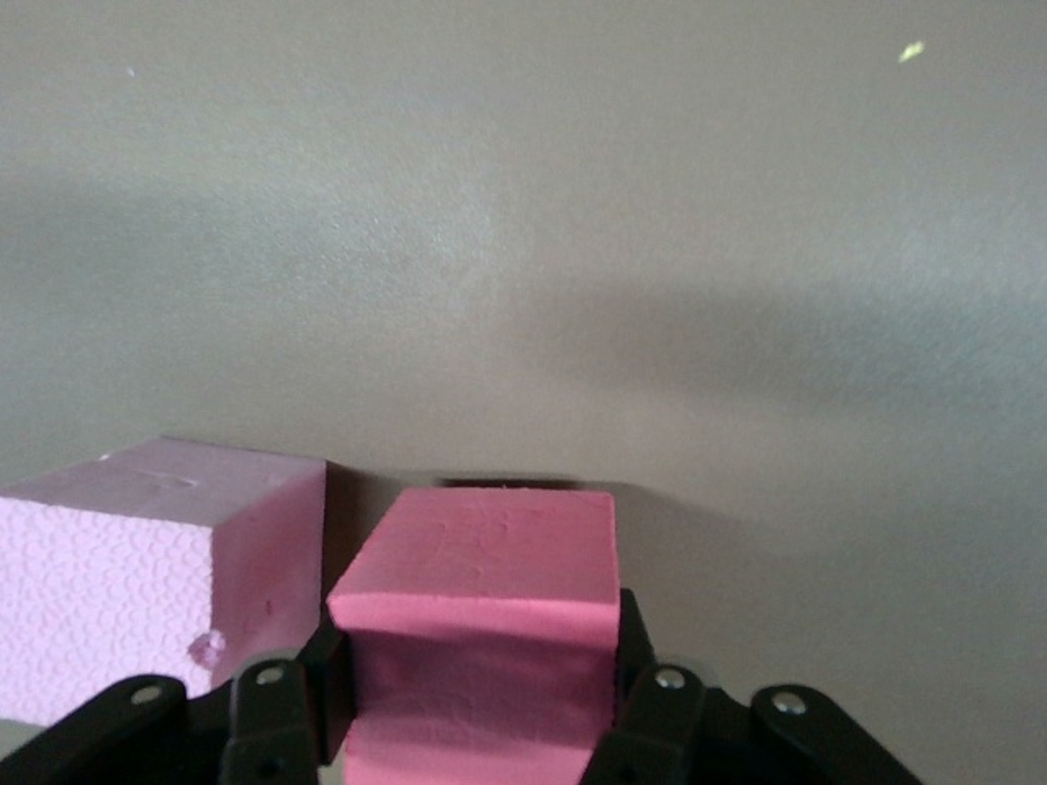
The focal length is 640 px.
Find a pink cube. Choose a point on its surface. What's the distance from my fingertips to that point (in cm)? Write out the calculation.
Where the fingertips would meet: at (488, 639), depth ≈ 16.4 cm
Pink cube: at (475, 605), depth ≈ 12.7 cm
Ahead = object depth − fingertip depth = 12.7 − 16.4 = -3.7 cm
Right of the fingertips ≈ 0.0 cm
Down from the fingertips ≈ -2.1 cm
Distance = √(ahead² + right² + down²) = √((-3.7)² + 0.0² + (-2.1)²) = 4.3 cm
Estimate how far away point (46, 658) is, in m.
0.152
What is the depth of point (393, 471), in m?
0.201
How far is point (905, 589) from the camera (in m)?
0.190
